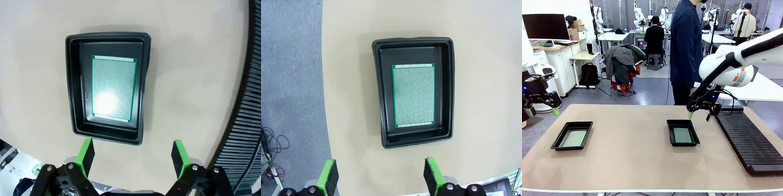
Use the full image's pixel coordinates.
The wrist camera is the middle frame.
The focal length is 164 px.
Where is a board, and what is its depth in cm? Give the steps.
Location: (413, 95)
Endpoints: (413, 64), (415, 126)
Apparent size = √((415 − 413)² + (126 − 64)²) = 62 px
True size ≈ 11.9 cm
Distance from the camera = focal length × true size / apparent size = 164 × 11.9 / 62 = 31.5 cm
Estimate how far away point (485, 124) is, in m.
0.333
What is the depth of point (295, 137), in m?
1.269
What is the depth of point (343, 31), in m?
0.259
